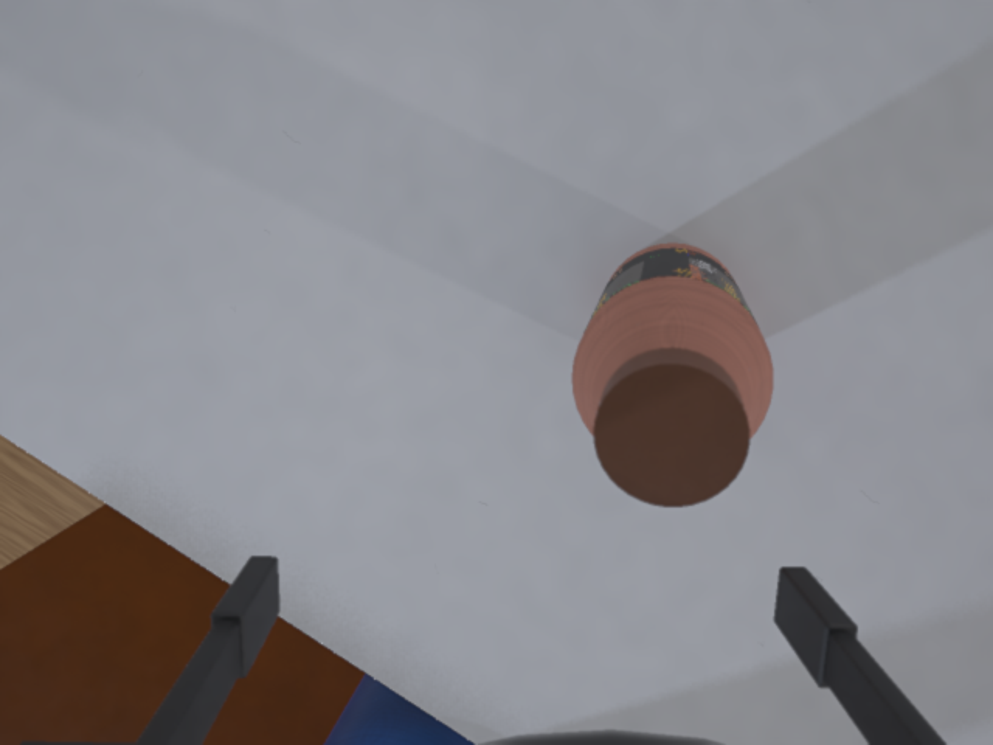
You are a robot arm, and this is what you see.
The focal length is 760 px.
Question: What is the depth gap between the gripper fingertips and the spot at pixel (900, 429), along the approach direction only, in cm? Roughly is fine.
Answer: That'd be 10cm.

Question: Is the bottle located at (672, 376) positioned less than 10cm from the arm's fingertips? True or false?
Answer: true

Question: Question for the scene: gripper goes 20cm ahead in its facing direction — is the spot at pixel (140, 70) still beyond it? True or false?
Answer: false

